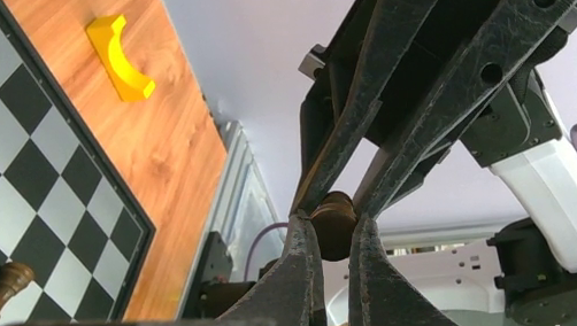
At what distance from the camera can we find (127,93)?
487 mm

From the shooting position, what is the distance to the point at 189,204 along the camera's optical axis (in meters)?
0.600

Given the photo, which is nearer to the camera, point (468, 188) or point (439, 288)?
point (439, 288)

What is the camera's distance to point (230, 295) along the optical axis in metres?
0.570

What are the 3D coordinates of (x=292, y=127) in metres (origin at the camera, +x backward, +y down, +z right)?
(-0.803, -0.056, 0.009)

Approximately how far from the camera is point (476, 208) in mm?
874

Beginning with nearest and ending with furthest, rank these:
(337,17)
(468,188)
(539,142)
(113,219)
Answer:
(539,142), (113,219), (337,17), (468,188)

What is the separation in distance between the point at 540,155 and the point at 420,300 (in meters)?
0.288

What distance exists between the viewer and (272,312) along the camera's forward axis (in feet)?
0.260

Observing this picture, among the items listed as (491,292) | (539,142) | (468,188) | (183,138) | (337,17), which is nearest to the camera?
(539,142)

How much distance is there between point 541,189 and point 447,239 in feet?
1.912

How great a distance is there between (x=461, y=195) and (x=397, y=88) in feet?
2.404

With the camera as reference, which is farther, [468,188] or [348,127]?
[468,188]

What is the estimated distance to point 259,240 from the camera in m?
0.821

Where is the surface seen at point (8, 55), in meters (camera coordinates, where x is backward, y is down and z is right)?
(-0.336, -0.068, -0.177)

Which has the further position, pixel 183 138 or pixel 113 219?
pixel 183 138

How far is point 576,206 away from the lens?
0.365 m

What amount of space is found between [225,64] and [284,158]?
0.635ft

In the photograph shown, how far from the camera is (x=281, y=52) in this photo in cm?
71.4

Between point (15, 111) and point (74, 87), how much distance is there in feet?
0.311

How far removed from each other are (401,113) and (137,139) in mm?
378

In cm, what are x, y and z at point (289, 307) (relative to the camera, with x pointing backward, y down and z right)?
(-8.1, 2.4, 0.0)

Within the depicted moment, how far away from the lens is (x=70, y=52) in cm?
42.8
